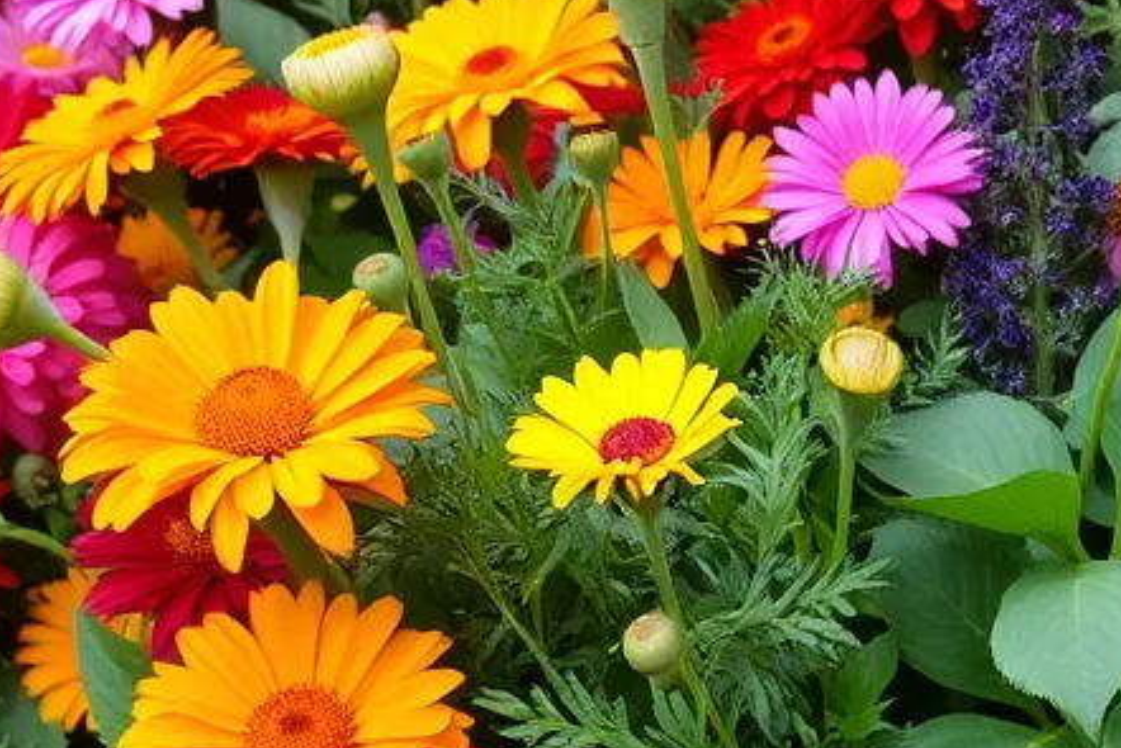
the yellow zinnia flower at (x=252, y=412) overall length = 8 centimeters
